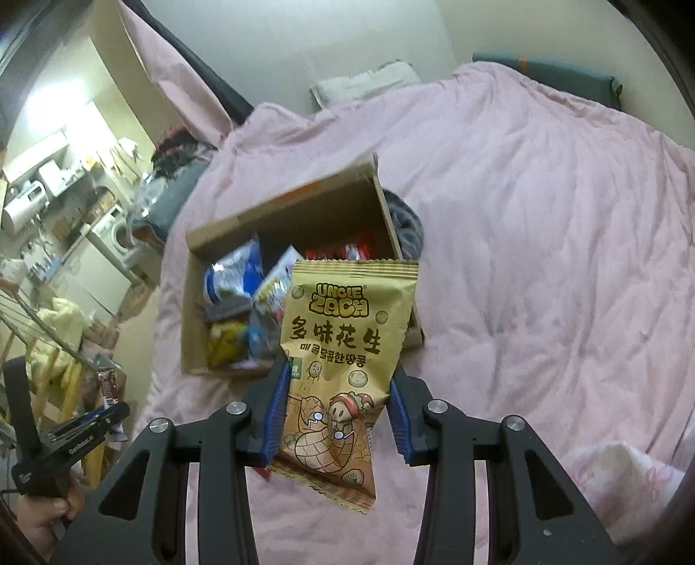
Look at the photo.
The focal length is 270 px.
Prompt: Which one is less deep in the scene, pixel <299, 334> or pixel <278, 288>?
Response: Pixel <299, 334>, by the look of it.

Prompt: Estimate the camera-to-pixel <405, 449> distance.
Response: The camera is 2.7 inches from pixel <405, 449>.

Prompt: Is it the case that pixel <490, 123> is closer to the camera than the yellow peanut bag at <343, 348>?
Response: no

